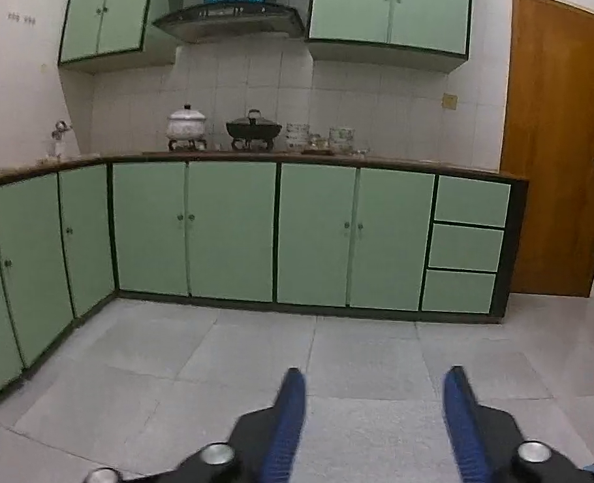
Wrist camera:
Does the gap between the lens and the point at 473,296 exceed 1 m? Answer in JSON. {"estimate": true}
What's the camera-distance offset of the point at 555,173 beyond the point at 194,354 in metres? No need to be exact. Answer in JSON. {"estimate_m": 0.5}
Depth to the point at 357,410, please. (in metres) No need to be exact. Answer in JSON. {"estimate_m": 1.3}
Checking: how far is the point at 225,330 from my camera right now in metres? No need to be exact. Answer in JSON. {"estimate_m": 1.8}
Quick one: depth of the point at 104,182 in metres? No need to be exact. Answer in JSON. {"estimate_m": 1.9}
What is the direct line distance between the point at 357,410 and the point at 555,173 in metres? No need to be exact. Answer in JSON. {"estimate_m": 2.0}
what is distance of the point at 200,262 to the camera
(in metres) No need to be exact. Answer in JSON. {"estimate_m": 2.0}
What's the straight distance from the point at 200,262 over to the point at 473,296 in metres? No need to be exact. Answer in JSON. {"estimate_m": 1.4}
